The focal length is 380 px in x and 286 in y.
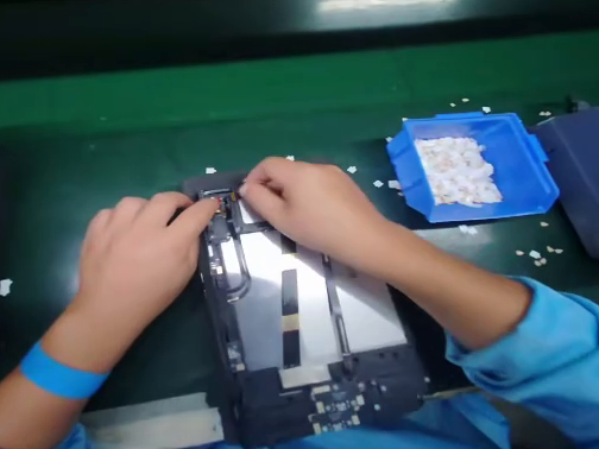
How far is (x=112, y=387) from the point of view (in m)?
0.34

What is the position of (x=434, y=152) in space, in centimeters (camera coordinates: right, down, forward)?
(15.2, -11.2, 44.3)

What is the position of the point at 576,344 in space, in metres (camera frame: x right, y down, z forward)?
(0.166, 0.093, 0.276)

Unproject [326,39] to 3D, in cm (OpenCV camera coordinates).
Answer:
(5.0, -41.9, 59.8)

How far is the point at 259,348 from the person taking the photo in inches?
12.87

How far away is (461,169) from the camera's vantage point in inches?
17.40

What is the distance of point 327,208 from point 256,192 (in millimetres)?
68

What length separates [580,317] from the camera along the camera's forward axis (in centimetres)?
28.6

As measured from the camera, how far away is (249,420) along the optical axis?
12.74 inches

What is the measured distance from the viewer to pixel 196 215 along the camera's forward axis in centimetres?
30.3

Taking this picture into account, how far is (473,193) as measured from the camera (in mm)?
444

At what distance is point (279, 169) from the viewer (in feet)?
1.00

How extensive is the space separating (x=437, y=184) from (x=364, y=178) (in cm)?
8.1

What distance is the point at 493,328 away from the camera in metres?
0.29
